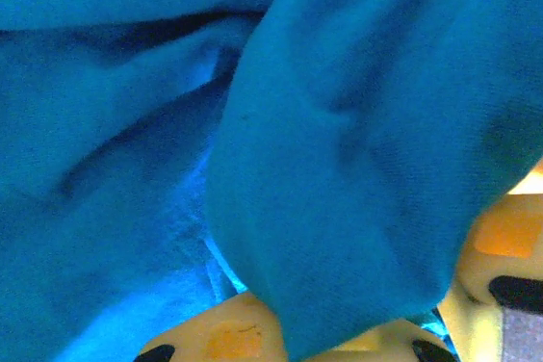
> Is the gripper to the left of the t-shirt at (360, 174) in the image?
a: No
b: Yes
b
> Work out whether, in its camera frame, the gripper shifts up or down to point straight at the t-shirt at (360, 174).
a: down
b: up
b
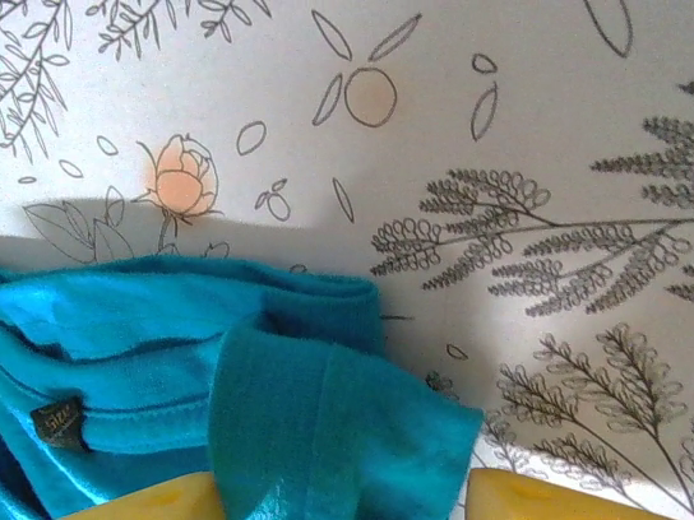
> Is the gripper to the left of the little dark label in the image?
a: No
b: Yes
a
